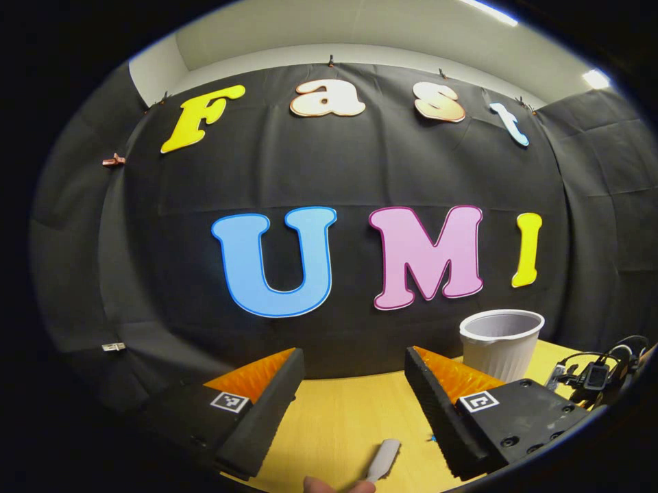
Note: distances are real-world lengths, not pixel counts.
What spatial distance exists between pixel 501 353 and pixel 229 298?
2.305 feet

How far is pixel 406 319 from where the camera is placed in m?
0.561

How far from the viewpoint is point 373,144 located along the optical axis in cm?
52.9

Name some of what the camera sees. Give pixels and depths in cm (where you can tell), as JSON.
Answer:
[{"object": "bin", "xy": [500, 343], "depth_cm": 31.9}, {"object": "broom handle", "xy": [384, 459]}]

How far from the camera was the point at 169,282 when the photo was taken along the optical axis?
21.64 inches

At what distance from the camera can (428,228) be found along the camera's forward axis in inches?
21.21

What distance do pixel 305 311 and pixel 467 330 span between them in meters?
0.454

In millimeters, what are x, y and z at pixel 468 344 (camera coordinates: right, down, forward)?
(327, 268, 397)

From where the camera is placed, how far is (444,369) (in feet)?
0.301

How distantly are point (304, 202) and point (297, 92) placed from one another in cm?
43.1

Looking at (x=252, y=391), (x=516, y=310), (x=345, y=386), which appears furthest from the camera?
(x=345, y=386)

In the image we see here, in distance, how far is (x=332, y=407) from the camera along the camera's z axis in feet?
1.605

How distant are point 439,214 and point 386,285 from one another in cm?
26.4

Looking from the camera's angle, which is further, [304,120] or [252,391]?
[304,120]

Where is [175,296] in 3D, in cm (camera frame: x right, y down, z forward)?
(-49.3, 17.2, 55.3)

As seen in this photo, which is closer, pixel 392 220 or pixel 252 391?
pixel 252 391

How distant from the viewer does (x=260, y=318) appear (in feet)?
1.822

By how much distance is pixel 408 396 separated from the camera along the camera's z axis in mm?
483
